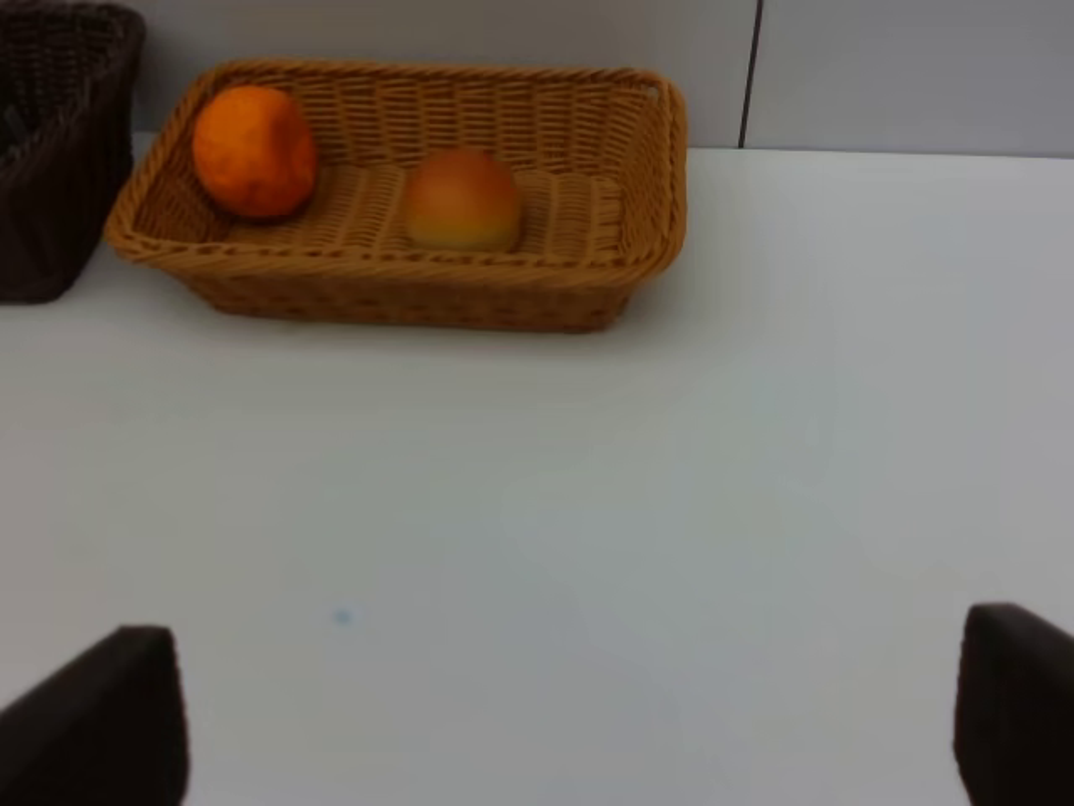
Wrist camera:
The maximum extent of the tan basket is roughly 11.6 inches.
